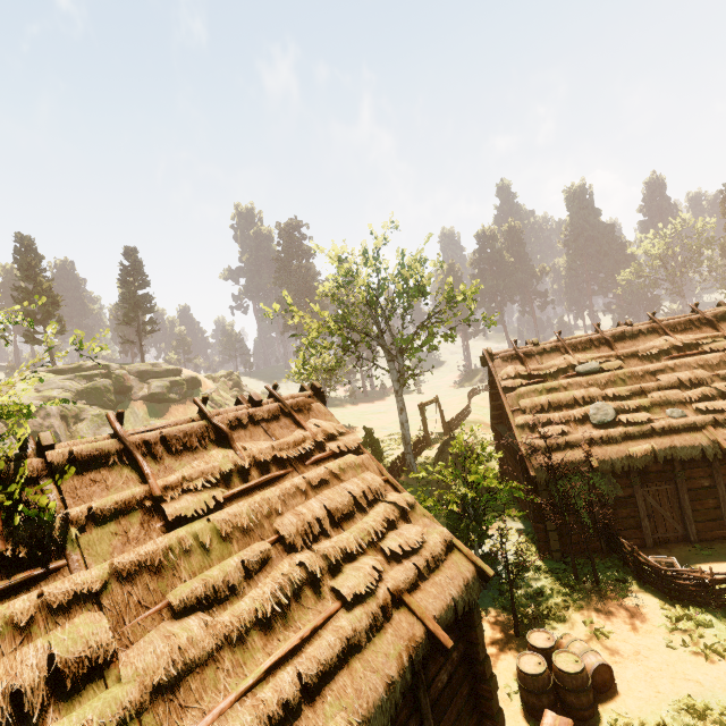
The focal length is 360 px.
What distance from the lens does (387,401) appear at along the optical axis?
245ft

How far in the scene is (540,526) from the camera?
13695mm

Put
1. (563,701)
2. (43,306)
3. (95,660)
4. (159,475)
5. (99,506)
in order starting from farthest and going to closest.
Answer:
(43,306)
(563,701)
(159,475)
(99,506)
(95,660)

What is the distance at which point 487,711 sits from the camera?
7.62 m

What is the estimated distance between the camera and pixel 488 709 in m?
7.60

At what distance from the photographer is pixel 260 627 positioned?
5367 millimetres

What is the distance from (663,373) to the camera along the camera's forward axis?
47.5ft

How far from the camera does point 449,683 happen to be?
713 cm

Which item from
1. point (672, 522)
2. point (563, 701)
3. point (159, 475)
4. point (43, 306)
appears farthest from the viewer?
point (43, 306)

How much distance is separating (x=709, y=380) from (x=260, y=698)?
57.2 ft

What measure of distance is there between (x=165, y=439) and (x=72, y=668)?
379 cm

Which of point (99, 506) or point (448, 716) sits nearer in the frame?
point (99, 506)

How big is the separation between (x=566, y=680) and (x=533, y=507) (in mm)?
6529

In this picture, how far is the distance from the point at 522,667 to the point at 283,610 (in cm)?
605

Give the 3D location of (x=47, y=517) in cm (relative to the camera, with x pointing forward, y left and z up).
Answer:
(507, 441, -216)

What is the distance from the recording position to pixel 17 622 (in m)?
4.34

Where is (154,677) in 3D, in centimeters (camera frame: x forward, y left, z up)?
(441, 253, -382)

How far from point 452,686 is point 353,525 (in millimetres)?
3602

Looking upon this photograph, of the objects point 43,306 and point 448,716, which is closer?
point 448,716

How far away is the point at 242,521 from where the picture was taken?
652cm

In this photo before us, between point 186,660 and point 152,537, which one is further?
point 152,537

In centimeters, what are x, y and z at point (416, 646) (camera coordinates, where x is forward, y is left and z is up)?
(602, -89, -469)

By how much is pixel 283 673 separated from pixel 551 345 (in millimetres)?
16251
